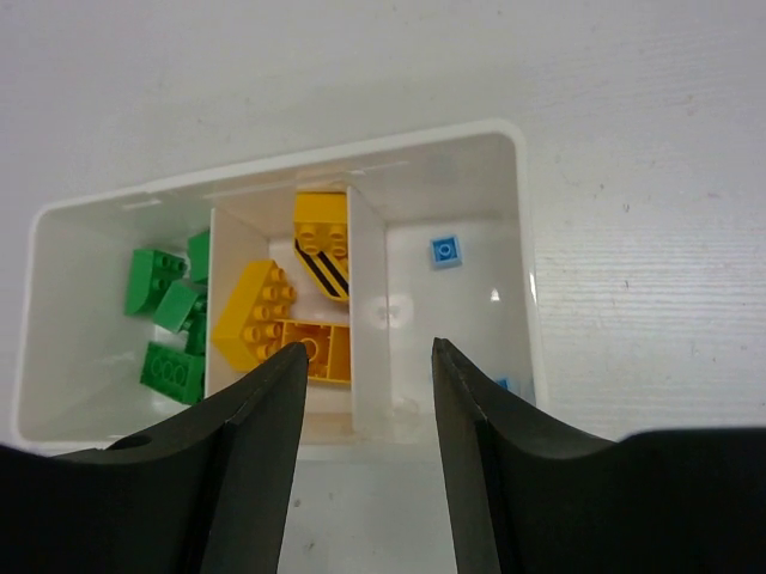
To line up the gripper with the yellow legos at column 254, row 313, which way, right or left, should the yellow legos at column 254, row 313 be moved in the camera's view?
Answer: Right
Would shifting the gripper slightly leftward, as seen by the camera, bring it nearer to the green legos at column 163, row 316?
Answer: Yes
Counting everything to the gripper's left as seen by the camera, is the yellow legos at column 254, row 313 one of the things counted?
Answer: Yes
